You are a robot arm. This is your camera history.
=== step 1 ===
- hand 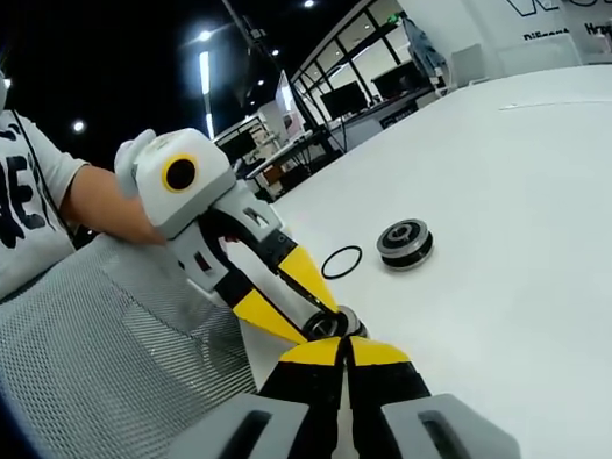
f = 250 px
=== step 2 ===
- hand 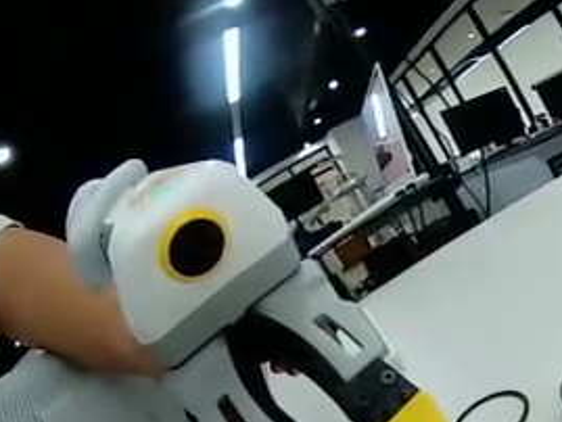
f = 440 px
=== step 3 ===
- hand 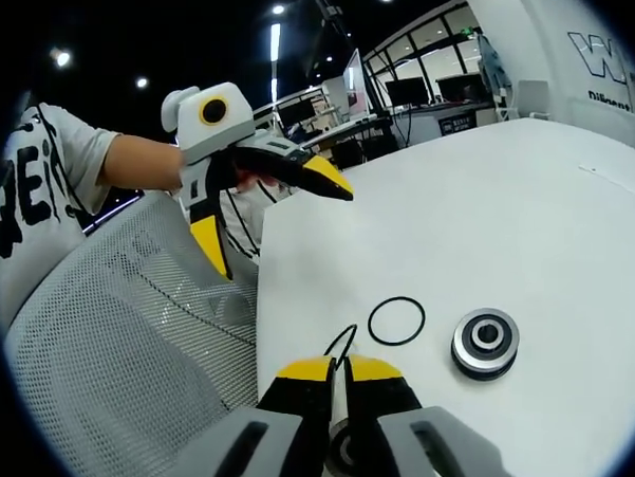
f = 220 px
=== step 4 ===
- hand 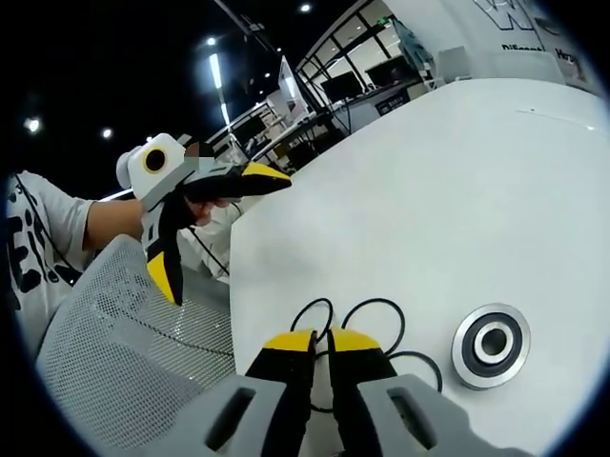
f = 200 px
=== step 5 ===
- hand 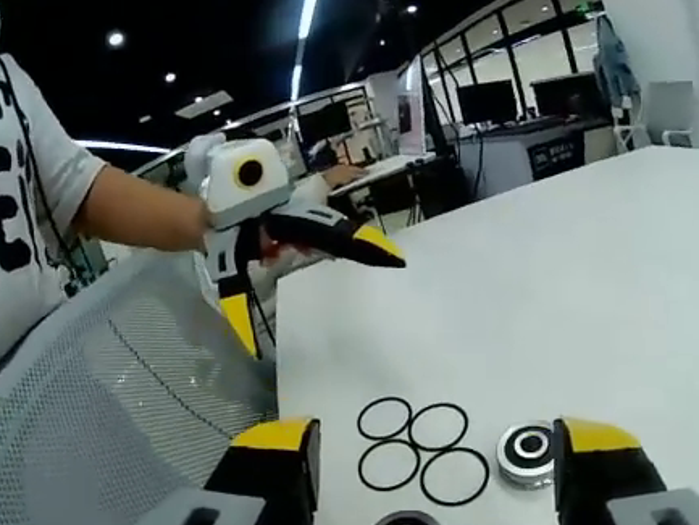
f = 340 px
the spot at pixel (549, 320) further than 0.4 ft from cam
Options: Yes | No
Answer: Yes
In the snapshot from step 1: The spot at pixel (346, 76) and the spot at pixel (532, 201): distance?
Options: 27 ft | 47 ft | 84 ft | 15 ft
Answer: 15 ft
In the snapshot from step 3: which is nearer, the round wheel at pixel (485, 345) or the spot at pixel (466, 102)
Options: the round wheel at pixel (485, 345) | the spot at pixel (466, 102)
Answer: the round wheel at pixel (485, 345)
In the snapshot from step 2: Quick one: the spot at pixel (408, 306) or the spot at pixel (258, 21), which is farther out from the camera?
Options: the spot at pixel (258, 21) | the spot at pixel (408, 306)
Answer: the spot at pixel (258, 21)
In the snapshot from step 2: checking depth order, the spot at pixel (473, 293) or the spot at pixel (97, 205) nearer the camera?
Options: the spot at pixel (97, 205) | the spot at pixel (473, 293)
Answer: the spot at pixel (97, 205)
